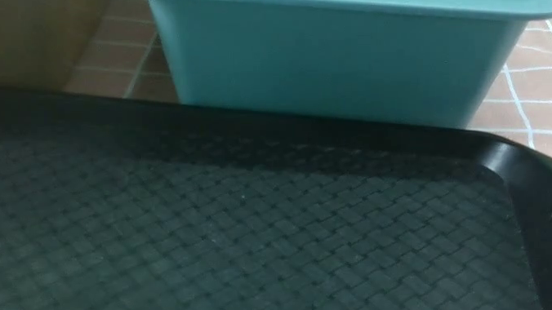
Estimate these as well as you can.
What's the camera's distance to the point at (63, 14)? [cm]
40.8 centimeters

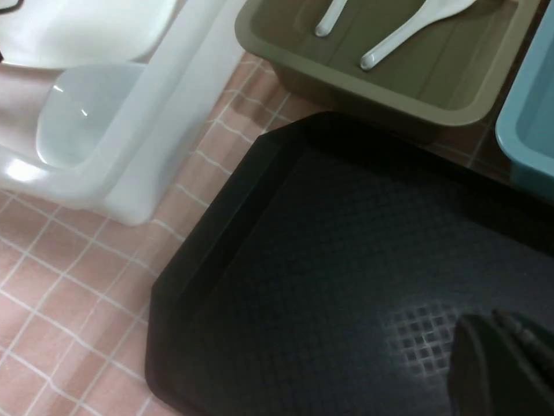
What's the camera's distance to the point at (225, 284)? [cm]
46.5 centimeters

